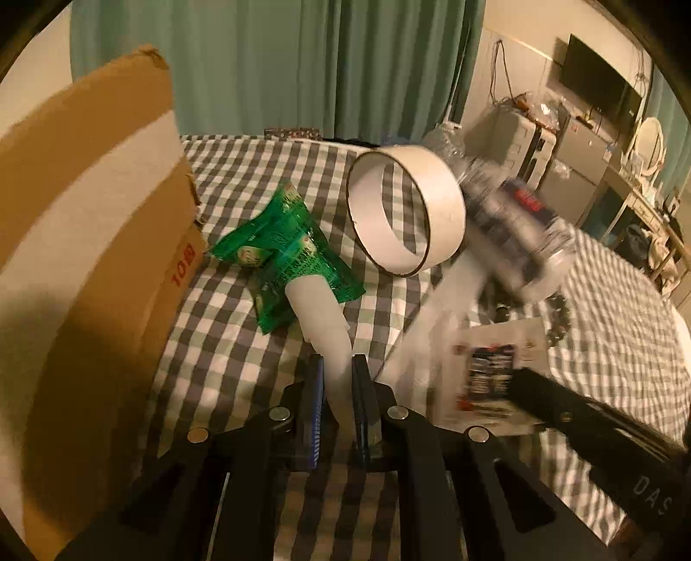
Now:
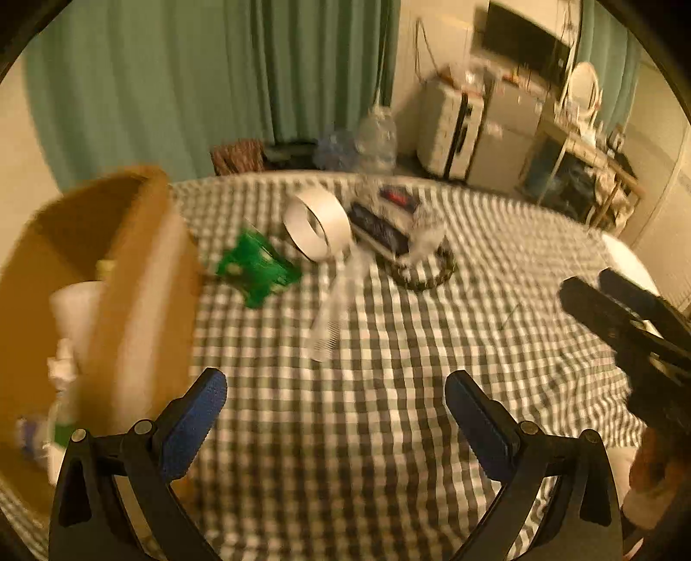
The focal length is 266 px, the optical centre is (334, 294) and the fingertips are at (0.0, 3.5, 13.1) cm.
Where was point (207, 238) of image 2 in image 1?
[224, 202]
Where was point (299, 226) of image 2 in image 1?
[372, 210]
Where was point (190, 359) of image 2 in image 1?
[151, 389]
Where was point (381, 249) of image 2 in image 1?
[500, 265]
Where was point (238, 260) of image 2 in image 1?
[261, 242]
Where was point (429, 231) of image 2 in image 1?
[561, 259]
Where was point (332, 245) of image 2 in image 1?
[433, 240]
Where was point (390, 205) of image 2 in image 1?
[514, 206]
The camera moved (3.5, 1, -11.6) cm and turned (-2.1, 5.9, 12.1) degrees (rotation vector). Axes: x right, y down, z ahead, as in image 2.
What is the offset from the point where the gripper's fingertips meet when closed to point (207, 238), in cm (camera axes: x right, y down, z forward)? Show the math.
In image 1: (224, 202)
Lens distortion: too large to triangulate
Depth by eye ≈ 30.4 cm
Right of the camera ≈ -16.2 cm
Down from the camera ≈ -7.1 cm
Offset = (right, down, depth) - fingertips = (-16.2, -7.1, 30.4) - (0.0, 3.5, 13.1) = (-16.2, -10.6, 17.3) cm
Between the fingers? no
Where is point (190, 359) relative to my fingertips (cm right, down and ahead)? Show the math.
In image 1: (151, 389)
Lens distortion: too large to triangulate
Depth by eye ≈ 21.4 cm
Right of the camera ≈ -13.3 cm
Down from the camera ≈ 5.9 cm
Offset = (right, down, depth) - fingertips = (-13.3, 5.9, 21.4) - (0.0, 3.5, 13.1) = (-13.3, 2.4, 8.3) cm
Between the fingers? no
